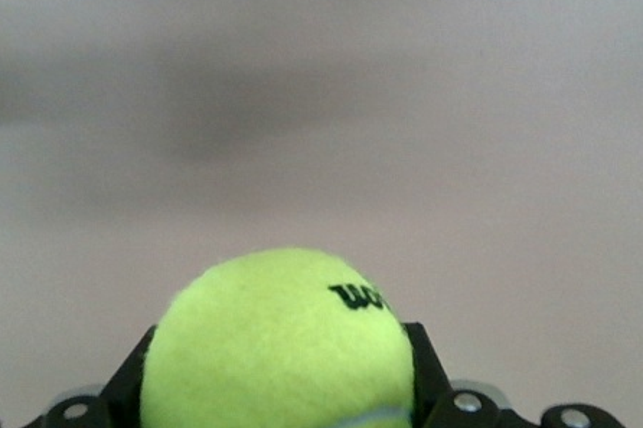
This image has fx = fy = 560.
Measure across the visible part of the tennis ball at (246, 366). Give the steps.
True size ≈ 5.8 cm
Opposite edges: (144, 366), (413, 366)
Size in the image = 413 - 144 = 269 px
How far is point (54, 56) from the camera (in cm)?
34.5
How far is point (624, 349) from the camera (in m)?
0.425
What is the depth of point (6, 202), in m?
0.416
